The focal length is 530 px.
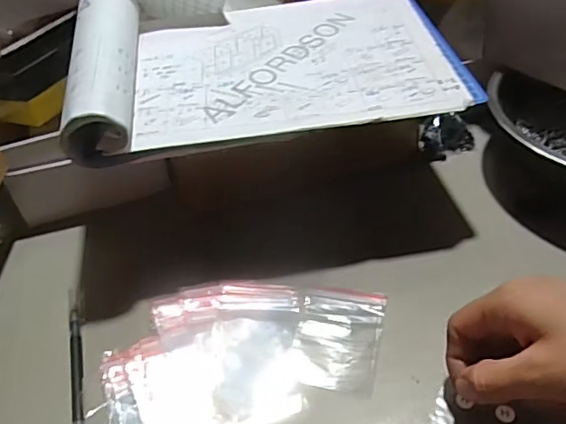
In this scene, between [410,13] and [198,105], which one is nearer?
[198,105]

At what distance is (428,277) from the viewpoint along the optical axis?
44.6cm

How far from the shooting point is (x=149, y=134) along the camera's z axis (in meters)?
0.41

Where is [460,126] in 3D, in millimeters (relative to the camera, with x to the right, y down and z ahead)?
(186, -90, 566)

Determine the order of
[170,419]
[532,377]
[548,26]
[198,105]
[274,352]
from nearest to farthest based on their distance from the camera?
[532,377] → [170,419] → [274,352] → [198,105] → [548,26]

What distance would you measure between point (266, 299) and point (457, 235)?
19.5cm

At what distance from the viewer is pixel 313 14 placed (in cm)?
54.1

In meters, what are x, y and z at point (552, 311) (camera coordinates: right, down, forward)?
(0.140, 0.052, 0.284)

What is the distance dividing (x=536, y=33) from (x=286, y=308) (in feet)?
1.11

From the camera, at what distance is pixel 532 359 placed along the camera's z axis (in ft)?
0.93

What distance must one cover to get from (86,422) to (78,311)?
105 mm

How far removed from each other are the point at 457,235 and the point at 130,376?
1.026 ft

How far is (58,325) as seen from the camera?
16.77 inches

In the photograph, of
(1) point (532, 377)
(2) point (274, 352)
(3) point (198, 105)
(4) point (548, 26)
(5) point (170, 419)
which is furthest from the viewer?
(4) point (548, 26)

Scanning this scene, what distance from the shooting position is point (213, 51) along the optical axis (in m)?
0.49

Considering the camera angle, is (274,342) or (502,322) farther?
(274,342)

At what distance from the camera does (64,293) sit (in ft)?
1.50

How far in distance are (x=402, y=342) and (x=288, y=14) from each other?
34.2cm

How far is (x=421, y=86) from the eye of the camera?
1.426ft

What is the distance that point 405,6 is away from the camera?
53.8cm

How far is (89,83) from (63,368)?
217 millimetres

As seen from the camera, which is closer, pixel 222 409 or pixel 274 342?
pixel 222 409

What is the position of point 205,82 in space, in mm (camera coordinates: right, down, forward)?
(-67, -112, 456)
